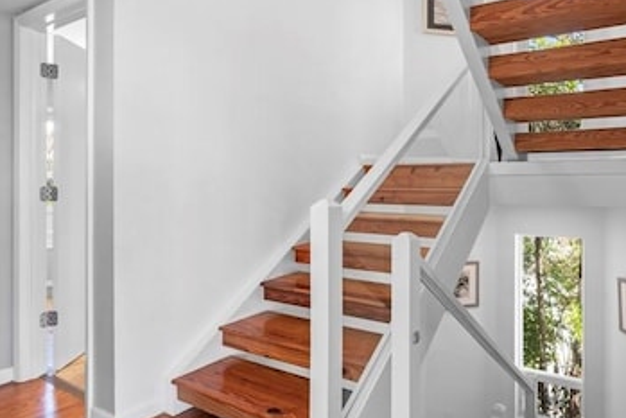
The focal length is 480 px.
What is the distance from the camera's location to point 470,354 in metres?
4.71

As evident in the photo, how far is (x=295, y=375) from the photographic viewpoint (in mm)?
2551

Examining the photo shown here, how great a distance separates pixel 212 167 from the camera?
2.92 meters

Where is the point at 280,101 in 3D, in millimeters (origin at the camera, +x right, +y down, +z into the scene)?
(-185, -732, 3358)

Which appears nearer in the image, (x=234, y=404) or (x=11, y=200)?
(x=234, y=404)

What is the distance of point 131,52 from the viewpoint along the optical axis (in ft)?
8.17

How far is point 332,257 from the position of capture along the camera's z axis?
5.89 feet

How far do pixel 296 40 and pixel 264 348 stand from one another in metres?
2.07

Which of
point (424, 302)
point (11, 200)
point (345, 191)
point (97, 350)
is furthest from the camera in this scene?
point (345, 191)

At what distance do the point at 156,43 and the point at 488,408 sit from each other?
436cm

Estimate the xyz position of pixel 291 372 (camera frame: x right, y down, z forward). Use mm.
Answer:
(-79, 820, 2563)

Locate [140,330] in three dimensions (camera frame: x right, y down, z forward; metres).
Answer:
(-0.79, 0.58, 2.60)

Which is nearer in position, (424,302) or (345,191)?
(424,302)

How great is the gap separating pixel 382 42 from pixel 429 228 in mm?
2364

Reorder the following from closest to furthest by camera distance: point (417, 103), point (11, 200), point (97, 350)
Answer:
1. point (97, 350)
2. point (11, 200)
3. point (417, 103)

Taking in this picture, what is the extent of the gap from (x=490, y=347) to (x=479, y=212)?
33.2 inches

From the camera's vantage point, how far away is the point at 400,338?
1.87m

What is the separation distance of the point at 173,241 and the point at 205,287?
337 mm

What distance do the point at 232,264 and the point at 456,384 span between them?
2.84 m

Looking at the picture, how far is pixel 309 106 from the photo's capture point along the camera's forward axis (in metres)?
3.58

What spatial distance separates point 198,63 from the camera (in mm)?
2809

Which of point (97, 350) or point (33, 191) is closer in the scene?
point (97, 350)

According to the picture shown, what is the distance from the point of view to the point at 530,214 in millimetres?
4510
